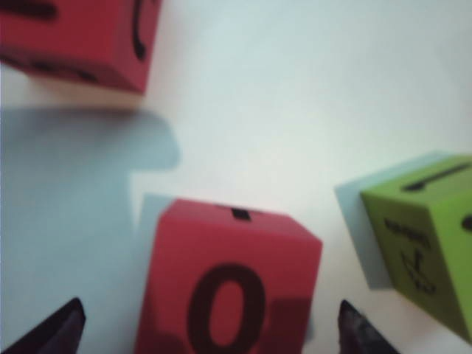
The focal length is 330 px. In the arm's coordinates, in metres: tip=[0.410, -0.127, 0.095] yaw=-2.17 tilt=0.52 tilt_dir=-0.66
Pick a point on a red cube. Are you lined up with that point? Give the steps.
Red cube: pixel (231, 278)
Where the gripper would land: (210, 305)
Gap right in the picture ≈ 0.007 m
Gap up in the picture ≈ 0.008 m
Picture right, in the arm's axes = (cos(yaw), sin(yaw)) = (cos(-2.17), sin(-2.17)) = (-0.564, -0.826)
Picture up, in the arm's axes = (-sin(yaw), cos(yaw)) = (0.826, -0.564)
Move = gap right · picture right + gap up · picture up = 0.007 · (-0.564, -0.826) + 0.008 · (0.826, -0.564) = (0.003, -0.010) m
Target = tip + move = (0.410, -0.127) + (0.003, -0.010) = (0.413, -0.137) m
Distance to move = √(0.003² + (-0.010)²) = 0.010 m
Lined up (within 0.02 m)? 0.010 < 0.02, so yes
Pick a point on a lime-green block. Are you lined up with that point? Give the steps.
Lime-green block: pixel (420, 210)
Where the gripper would land: (210, 305)
Gap right in the picture ≈ 0.067 m
Gap up in the picture ≈ 0.029 m
Picture right, in the arm's axes = (cos(yaw), sin(yaw)) = (cos(-2.17), sin(-2.17)) = (-0.564, -0.826)
Picture up, in the arm's axes = (-sin(yaw), cos(yaw)) = (0.826, -0.564)
Move = gap right · picture right + gap up · picture up = 0.067 · (-0.564, -0.826) + 0.029 · (0.826, -0.564) = (-0.014, -0.072) m
Target = tip + move = (0.410, -0.127) + (-0.014, -0.072) = (0.396, -0.199) m
Distance to move = √((-0.014)² + (-0.072)²) = 0.073 m
Lined up (within 0.02 m)? 0.073 ≥ 0.02, so no
